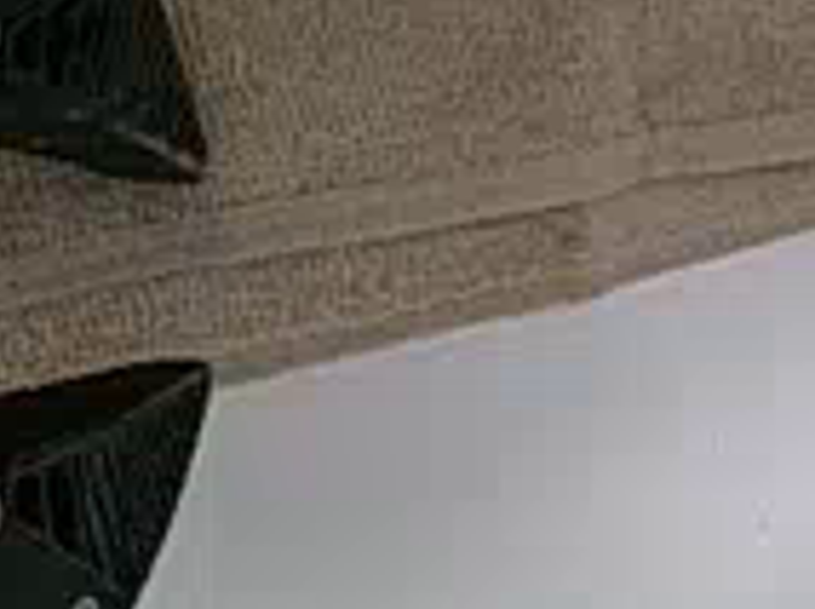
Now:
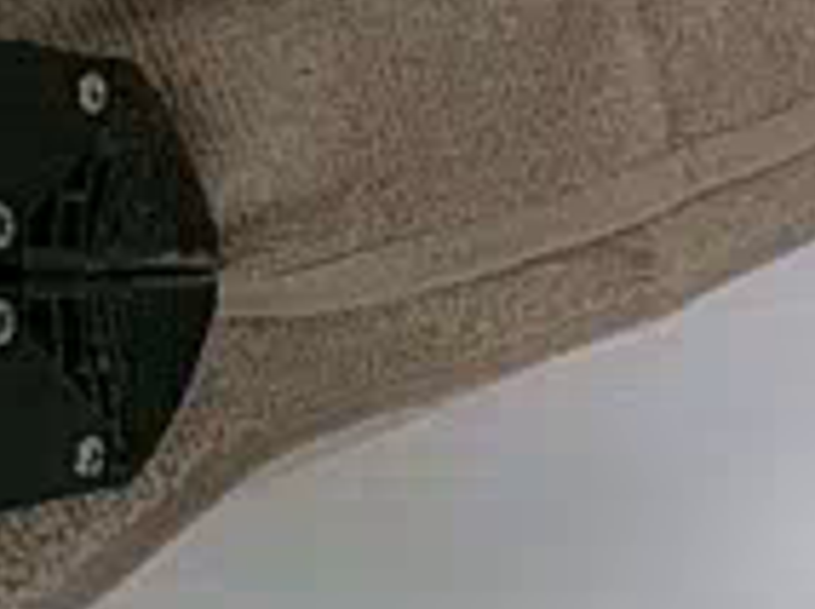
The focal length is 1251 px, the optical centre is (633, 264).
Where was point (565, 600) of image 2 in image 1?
[413, 592]
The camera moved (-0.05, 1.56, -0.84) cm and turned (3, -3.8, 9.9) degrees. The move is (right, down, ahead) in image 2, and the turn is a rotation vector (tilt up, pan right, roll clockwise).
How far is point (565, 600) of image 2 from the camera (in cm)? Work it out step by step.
In image 1: (413, 592)
Lens distortion: small
Without the rotation = (413, 592) rotated by (-3, 3.8, -9.9) degrees = (560, 686)
Parallax in y = 686 - 600 = 86 px
Pixels from centre = 686 - 264 = 422 px
Depth = (focal length * move down - pixels from centre * move ahead) / parallax = (1251 * 1.56 - 422 * (-0.84)) / 86 = (1951.56 - (-354.48)) / 86 = 2306.04 / 86 = 26.8 cm
